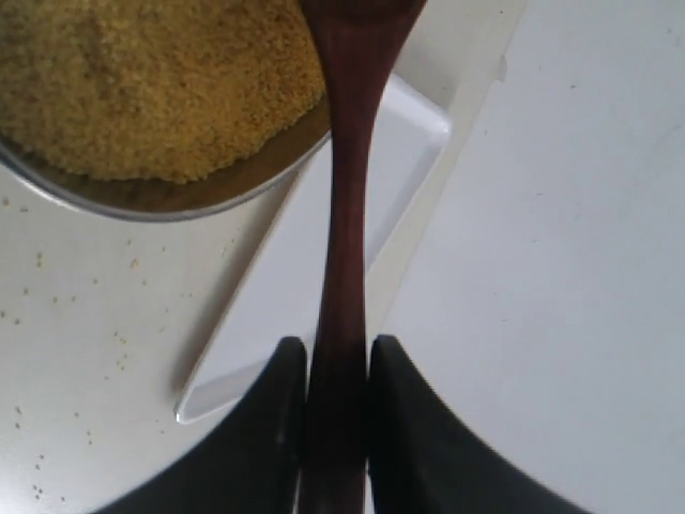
If I add a logo on one half, which half makes it overlap the part of the metal bowl at x=132, y=200, right or left?

left

Does the left side of the frame lie nearer to the metal bowl at x=132, y=200 than the right side does?

yes

